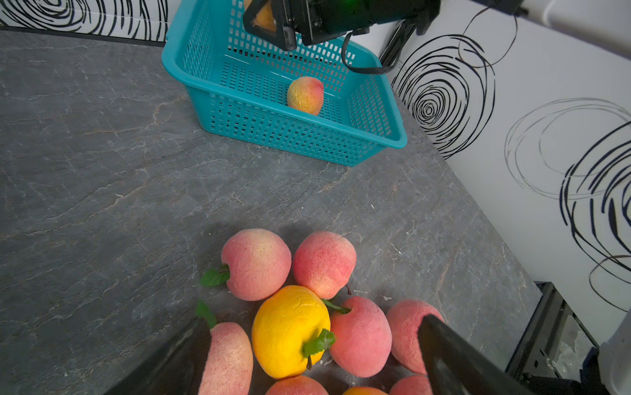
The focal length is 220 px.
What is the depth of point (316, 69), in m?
0.483
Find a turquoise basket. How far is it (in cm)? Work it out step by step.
Position in the image: (293, 136)
Opposite edges: (163, 50), (398, 110)
Size in the image = sqrt((398 - 163)**2 + (110 - 50)**2) = 243 px
True size ~ 35.9 cm
Distance from the camera = focal length * true size / size in the image = 220 * 35.9 / 243 = 32.5 cm
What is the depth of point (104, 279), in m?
0.219
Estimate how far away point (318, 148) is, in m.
0.376
